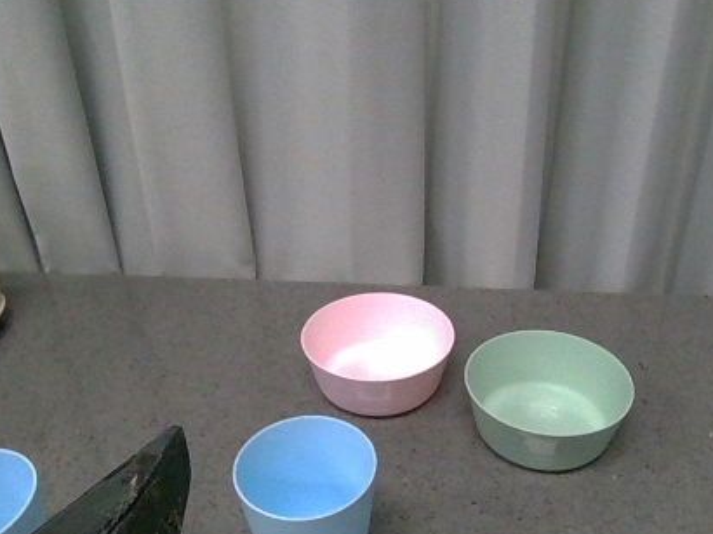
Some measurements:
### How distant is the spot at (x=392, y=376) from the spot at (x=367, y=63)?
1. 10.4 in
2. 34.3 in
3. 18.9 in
1

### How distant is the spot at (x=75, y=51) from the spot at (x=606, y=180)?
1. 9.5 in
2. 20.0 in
2

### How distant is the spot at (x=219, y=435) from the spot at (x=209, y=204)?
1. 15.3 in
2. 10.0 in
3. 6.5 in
2

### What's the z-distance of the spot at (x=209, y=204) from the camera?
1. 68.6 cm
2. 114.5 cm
1

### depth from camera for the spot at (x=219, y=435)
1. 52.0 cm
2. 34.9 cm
1

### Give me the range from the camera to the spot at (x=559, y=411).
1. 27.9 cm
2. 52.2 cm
2

